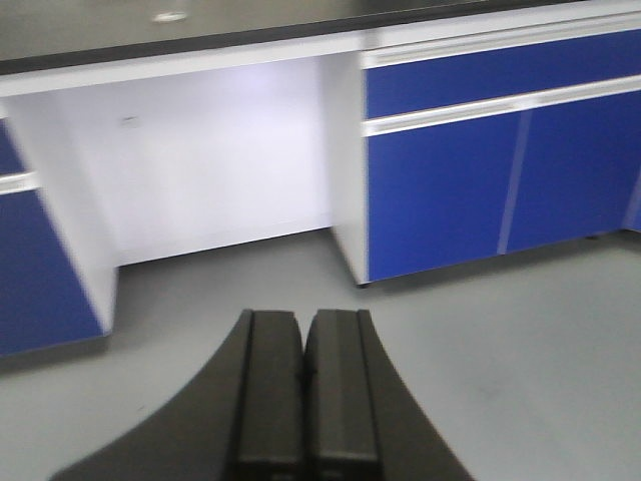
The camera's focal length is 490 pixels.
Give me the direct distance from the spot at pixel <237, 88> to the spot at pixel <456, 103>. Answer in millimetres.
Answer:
540
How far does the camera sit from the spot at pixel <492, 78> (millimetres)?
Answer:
984
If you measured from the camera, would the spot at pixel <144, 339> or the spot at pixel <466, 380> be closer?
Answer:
spot at pixel <466, 380>
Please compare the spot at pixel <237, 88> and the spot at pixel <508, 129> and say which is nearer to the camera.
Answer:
spot at pixel <508, 129>
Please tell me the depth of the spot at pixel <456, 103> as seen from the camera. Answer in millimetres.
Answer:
997
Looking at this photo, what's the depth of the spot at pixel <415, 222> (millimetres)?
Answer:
1188
